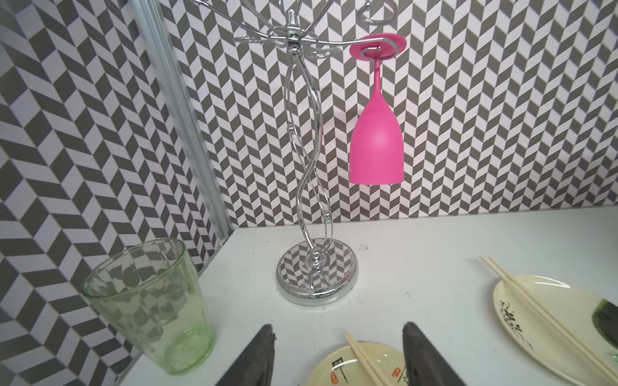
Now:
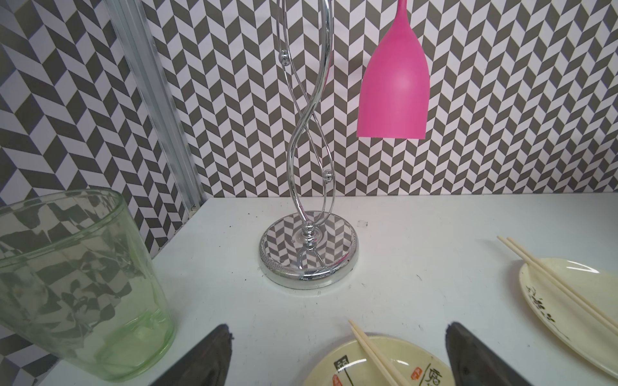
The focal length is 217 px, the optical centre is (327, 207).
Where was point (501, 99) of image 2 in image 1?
[484, 131]
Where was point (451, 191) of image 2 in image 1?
[448, 212]
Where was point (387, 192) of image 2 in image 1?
[389, 216]
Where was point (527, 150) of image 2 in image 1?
[516, 172]
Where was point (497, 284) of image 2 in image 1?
[478, 300]
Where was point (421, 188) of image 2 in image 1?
[419, 211]
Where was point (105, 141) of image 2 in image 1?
[161, 192]
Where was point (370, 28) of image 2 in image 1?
[362, 86]
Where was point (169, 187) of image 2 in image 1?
[204, 221]
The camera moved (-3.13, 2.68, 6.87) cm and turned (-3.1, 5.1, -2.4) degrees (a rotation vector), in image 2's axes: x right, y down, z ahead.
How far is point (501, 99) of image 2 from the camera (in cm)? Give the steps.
Same point in image 1: (484, 131)
Lens distortion: small
With the camera's turn undone = (484, 131) rotated by (3.1, -5.1, 2.4) degrees = (462, 128)
Disparity in x = 462 - 501 = -39 px
Pixels from centre = 462 - 327 = 135 px
Depth = (focal length * move right - pixels from centre * move ahead) / disparity = (217 * (-3.13) - 135 * 6.87) / (-39) = (-679.21 - 927.45) / (-39) = -1606.66 / (-39) = 41.2 cm
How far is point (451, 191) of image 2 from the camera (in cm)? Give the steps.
Same point in image 1: (448, 212)
Lens distortion: small
With the camera's turn undone = (448, 212) rotated by (3.1, -5.1, 2.4) degrees = (424, 205)
Disparity in x = 424 - 451 = -27 px
Pixels from centre = 424 - 327 = 97 px
Depth = (focal length * move right - pixels from centre * move ahead) / disparity = (217 * (-3.13) - 97 * 6.87) / (-27) = (-679.21 - 666.39) / (-27) = -1345.6 / (-27) = 49.8 cm
